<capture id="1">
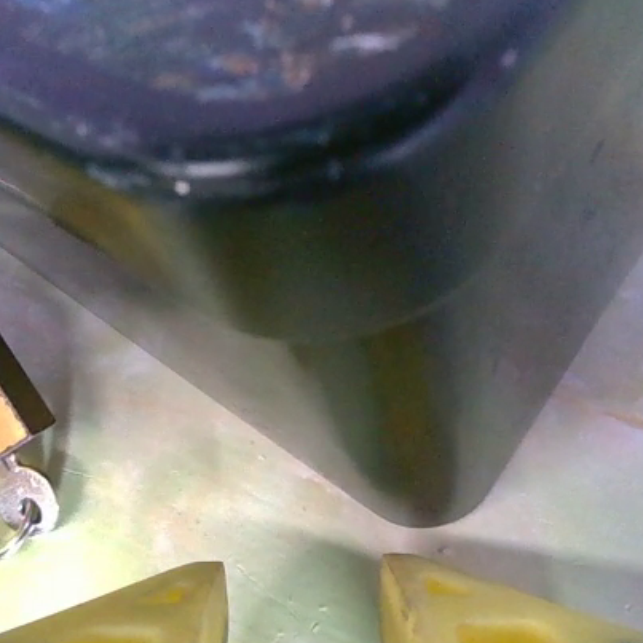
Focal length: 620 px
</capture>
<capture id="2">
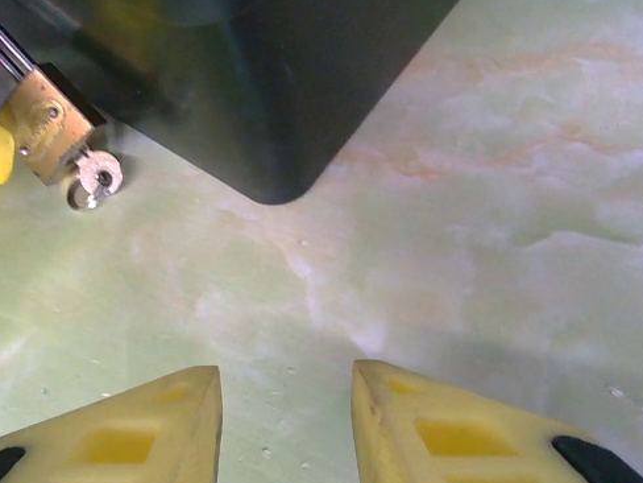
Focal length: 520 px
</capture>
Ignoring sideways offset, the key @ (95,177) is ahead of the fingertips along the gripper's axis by 3.0 inches.
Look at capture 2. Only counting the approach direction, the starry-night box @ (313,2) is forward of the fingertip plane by 1.8 inches.
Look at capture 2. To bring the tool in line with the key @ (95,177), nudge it left.
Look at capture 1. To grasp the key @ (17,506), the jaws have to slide left.
